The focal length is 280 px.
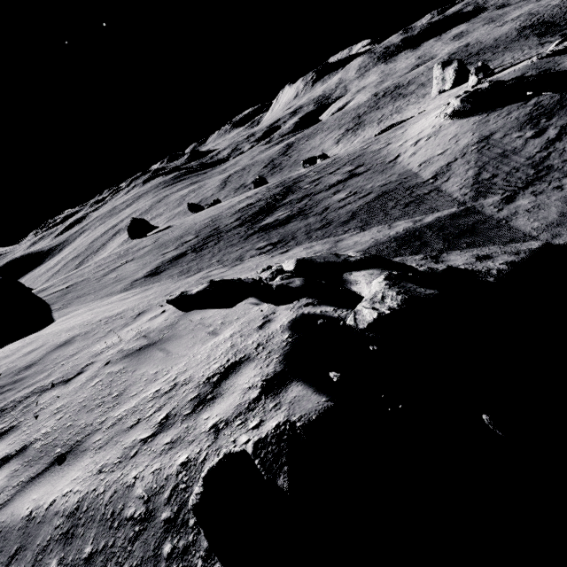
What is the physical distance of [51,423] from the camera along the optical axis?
14.1 feet

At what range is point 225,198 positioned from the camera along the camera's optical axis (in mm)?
60094

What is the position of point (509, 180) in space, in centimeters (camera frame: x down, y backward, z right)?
(-419, -1151, 919)

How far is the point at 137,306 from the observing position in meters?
9.09

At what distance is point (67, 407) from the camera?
458 centimetres

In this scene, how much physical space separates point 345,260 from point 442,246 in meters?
4.71

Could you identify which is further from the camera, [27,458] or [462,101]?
[462,101]

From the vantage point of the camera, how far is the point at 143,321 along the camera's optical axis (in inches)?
303

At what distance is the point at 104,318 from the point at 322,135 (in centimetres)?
7409

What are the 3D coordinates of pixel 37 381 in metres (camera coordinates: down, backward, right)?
(2.18, -6.32, -5.48)

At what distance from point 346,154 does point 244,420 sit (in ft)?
86.1

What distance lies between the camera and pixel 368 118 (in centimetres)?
6309

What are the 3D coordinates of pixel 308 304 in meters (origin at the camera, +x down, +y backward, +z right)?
(0.29, -3.91, 0.35)

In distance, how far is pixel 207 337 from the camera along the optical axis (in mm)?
5703

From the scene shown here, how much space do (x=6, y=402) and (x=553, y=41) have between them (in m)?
81.5

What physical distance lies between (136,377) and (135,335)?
222 cm

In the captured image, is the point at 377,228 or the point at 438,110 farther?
the point at 438,110

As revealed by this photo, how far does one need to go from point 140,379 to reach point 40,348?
5.86m

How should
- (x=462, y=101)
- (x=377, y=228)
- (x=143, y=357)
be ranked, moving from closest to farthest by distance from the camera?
(x=143, y=357), (x=377, y=228), (x=462, y=101)

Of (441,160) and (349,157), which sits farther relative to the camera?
(349,157)

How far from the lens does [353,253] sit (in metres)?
6.09

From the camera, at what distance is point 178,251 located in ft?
56.2

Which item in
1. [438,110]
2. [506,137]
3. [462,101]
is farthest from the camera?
[438,110]
